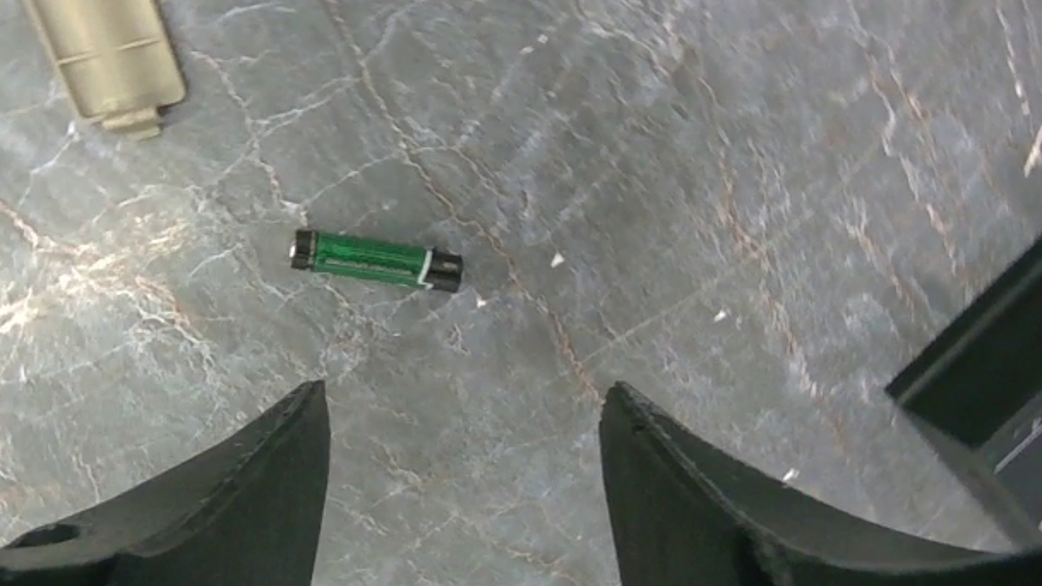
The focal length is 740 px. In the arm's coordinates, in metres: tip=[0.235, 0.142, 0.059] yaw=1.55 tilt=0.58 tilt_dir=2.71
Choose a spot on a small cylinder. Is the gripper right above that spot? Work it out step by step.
Small cylinder: pixel (341, 256)
Where the gripper would land: (416, 304)
Offset right in the picture ≈ -0.019 m
Offset up in the picture ≈ 0.017 m
Picture right, in the arm's axes = (cos(yaw), sin(yaw)) = (cos(1.55), sin(1.55)) = (0.021, 1.000)
Picture up, in the arm's axes = (-sin(yaw), cos(yaw)) = (-1.000, 0.021)
Move = offset right × picture right + offset up × picture up = -0.019 × (0.021, 1.000) + 0.017 × (-1.000, 0.021) = (-0.017, -0.019) m
Goal = tip + move = (0.235, 0.142) + (-0.017, -0.019) = (0.218, 0.123) m
Distance to move = √((-0.017)² + (-0.019)²) = 0.025 m
Lined up (within 0.02 m)? 0.025 ≥ 0.02, so no
